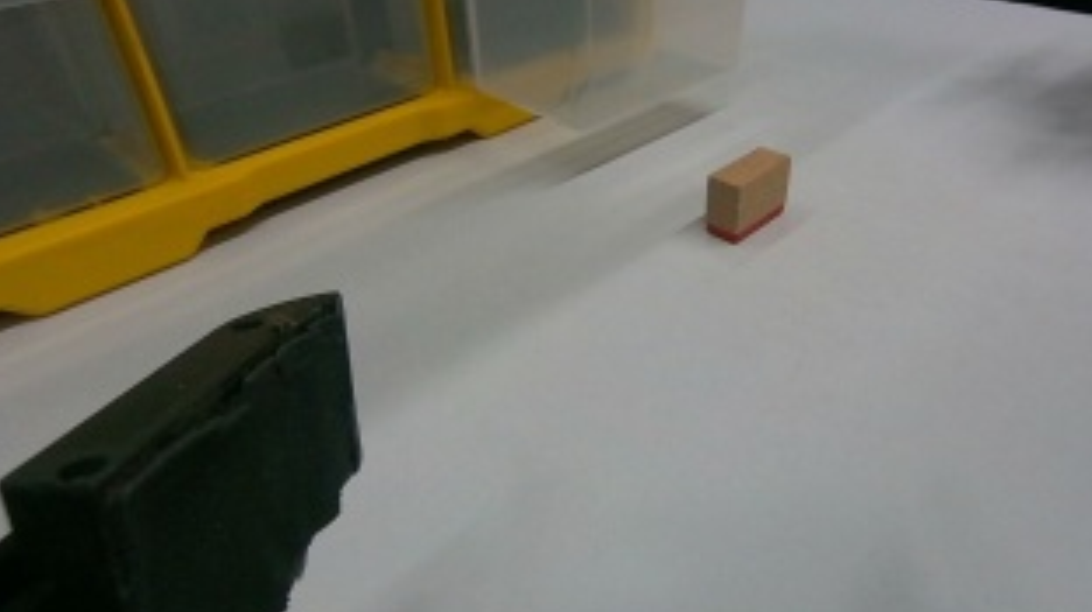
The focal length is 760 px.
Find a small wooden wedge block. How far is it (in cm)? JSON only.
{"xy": [747, 183], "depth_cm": 28.2}
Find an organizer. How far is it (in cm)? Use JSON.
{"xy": [201, 40], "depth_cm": 26.7}
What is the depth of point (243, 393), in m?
0.07
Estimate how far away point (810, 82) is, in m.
0.44
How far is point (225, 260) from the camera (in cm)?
28.1
